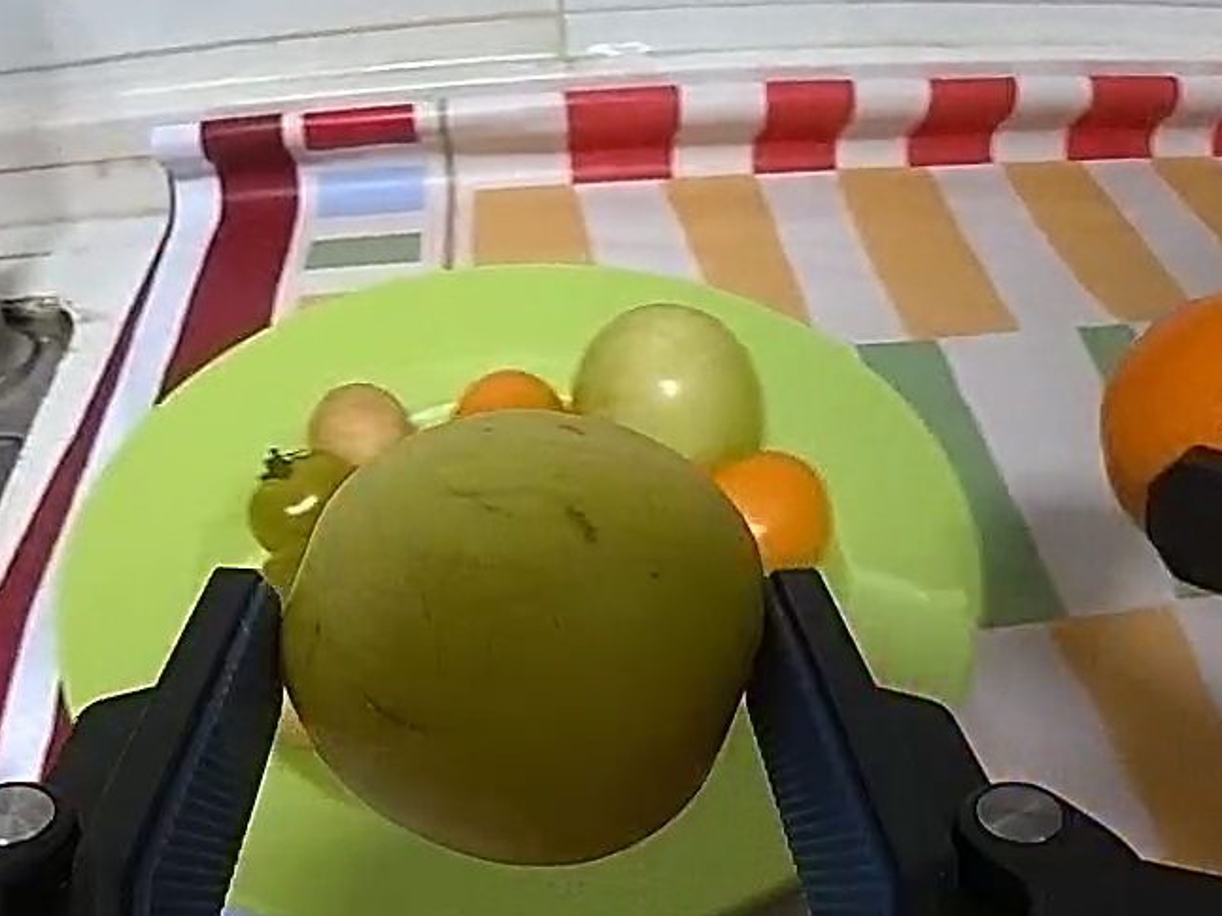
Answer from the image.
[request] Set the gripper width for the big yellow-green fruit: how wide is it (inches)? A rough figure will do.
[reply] 2 in
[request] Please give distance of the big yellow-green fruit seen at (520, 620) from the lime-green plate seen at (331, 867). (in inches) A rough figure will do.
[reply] 5 in
